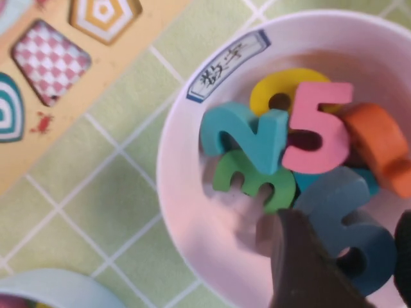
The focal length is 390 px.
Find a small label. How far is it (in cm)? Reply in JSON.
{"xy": [228, 64], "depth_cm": 16.0}
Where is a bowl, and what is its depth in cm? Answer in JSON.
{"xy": [174, 167], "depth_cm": 17.0}
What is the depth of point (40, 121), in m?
0.210
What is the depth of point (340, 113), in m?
0.168
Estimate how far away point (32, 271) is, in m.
0.218
